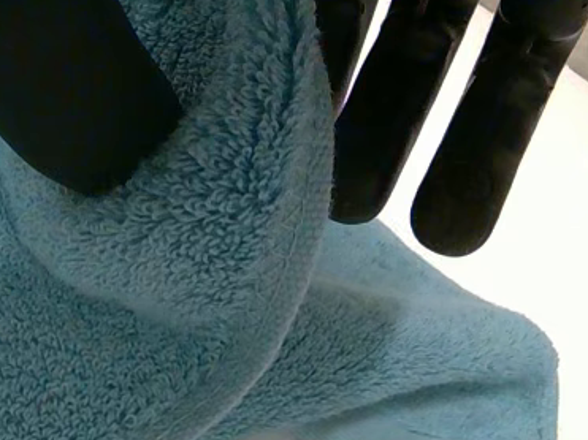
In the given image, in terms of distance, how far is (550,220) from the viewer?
1.362ft

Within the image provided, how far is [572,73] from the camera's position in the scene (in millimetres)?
602

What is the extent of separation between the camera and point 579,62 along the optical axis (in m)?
0.610

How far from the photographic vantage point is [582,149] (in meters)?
0.507
